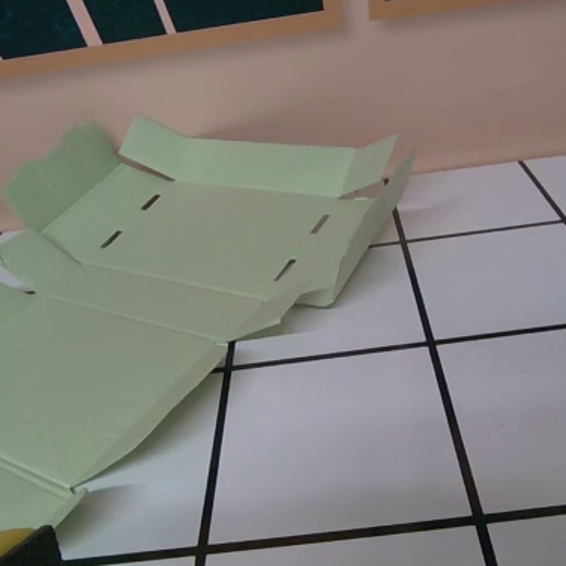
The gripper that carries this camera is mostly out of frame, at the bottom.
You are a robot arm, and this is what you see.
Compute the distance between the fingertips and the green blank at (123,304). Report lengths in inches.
11.5 in.
